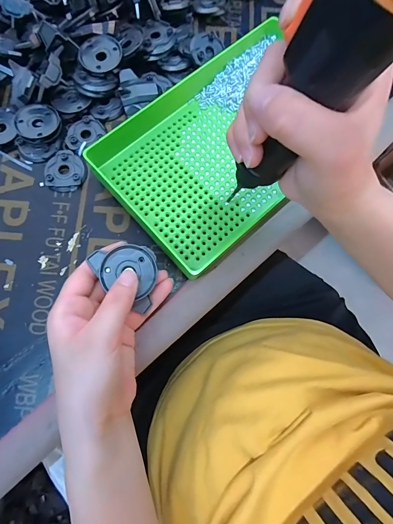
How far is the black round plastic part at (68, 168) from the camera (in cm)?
30.1
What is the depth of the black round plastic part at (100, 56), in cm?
31.1
